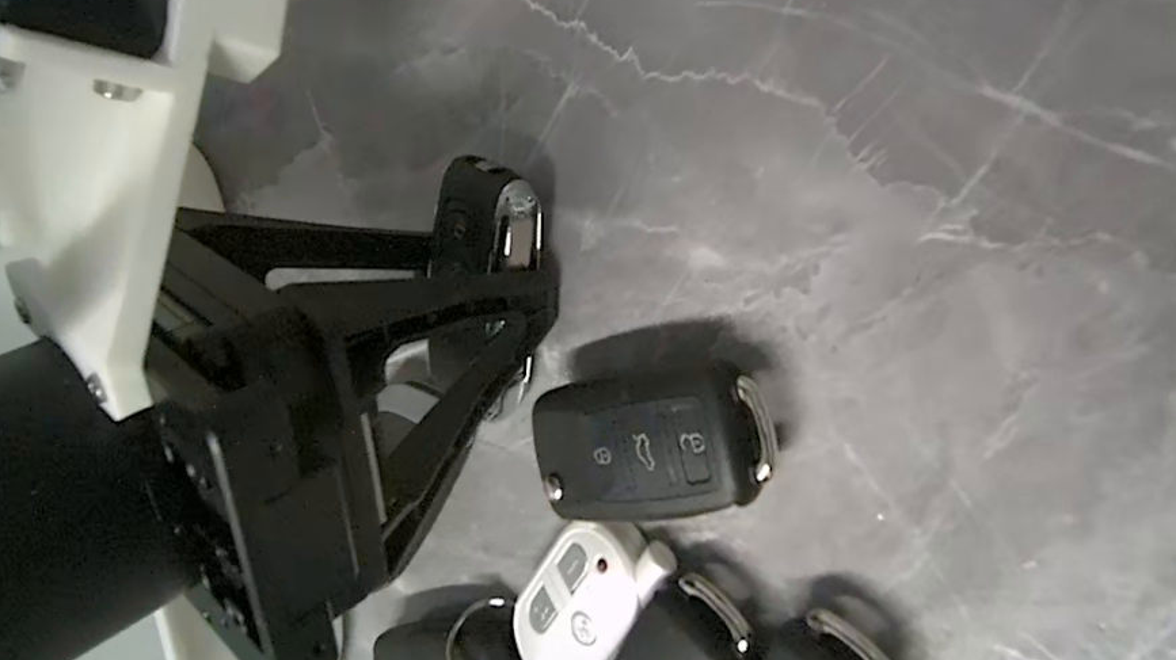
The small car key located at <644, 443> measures 3.2 centimetres across.
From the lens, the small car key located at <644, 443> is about 21.3 centimetres away.
